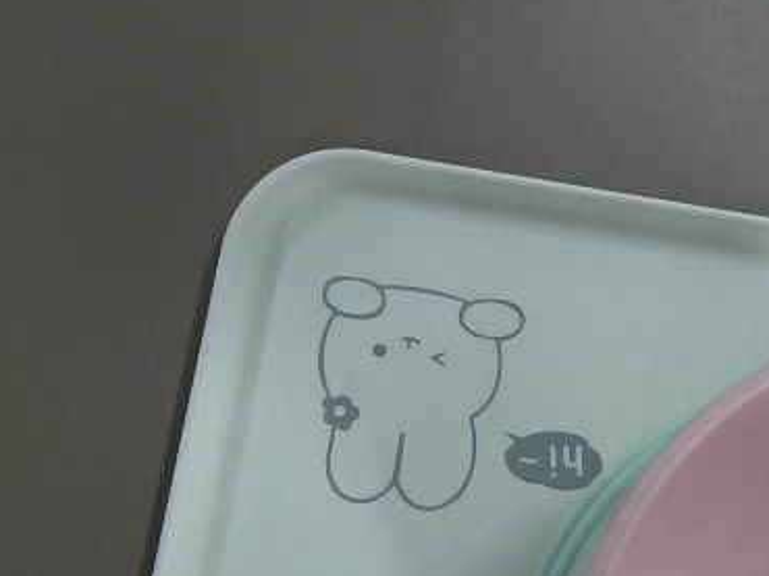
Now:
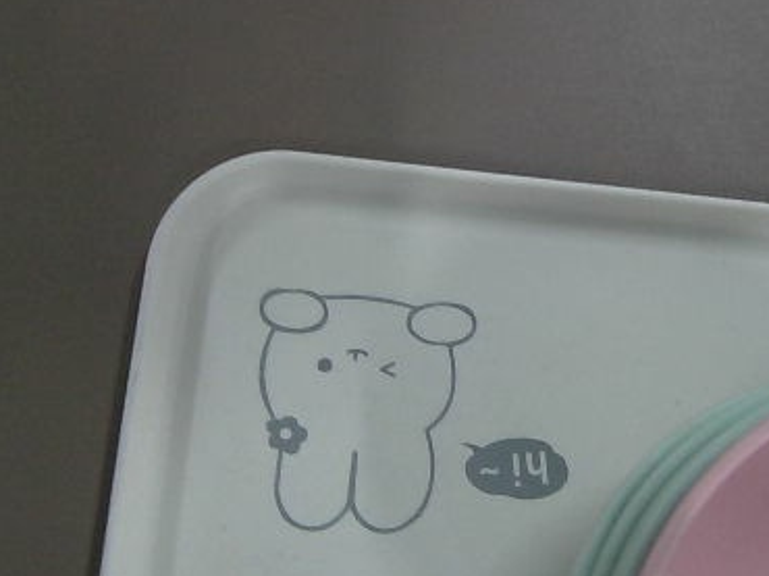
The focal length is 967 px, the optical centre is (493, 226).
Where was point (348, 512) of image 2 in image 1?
[392, 488]
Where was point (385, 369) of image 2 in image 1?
[436, 358]
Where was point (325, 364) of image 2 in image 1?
[380, 350]
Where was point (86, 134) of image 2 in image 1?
[173, 121]
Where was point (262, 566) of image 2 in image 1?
[311, 533]
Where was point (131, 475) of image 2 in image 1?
[197, 439]
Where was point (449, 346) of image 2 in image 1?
[498, 340]
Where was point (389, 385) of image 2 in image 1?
[439, 373]
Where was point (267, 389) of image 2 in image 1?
[324, 369]
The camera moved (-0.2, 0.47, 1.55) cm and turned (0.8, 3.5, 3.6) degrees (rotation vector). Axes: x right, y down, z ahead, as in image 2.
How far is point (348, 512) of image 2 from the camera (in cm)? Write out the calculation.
Match in image 1: (392, 488)
Lens distortion: small
With the camera's turn undone = (392, 488) rotated by (-0.8, -3.5, -3.6) degrees = (349, 512)
Disparity in x = 349 - 348 = 1 px, too small to triangulate
Depth: about 25.8 cm
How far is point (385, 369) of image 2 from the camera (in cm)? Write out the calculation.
Match in image 1: (436, 358)
Lens distortion: small
With the camera's turn undone = (436, 358) rotated by (-0.8, -3.5, -3.6) degrees = (385, 378)
Disparity in y = 378 - 369 = 9 px, too small to triangulate
Depth: about 26.8 cm
